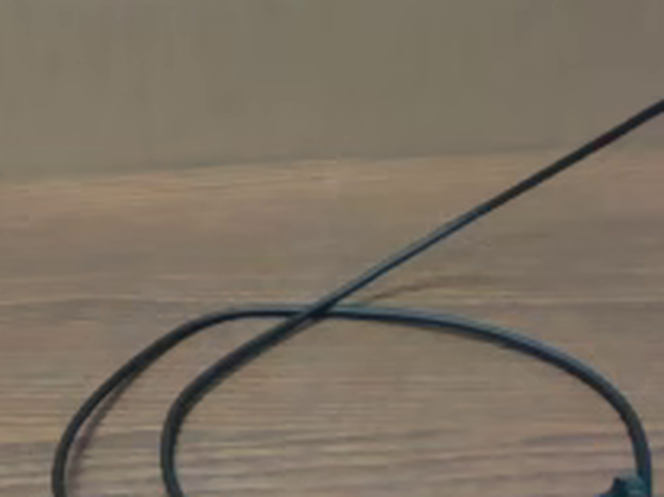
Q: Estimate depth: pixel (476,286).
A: 51.1 centimeters
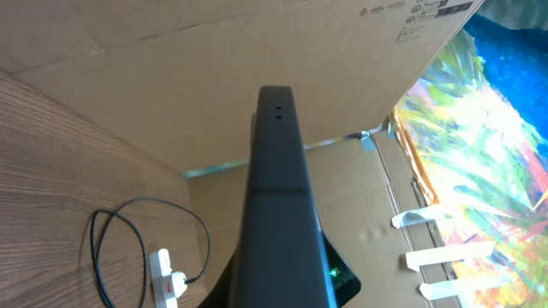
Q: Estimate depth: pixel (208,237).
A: 102.4 centimeters
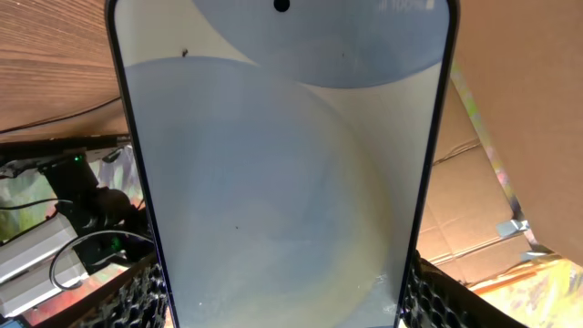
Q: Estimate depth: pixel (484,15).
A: 57.3 centimeters
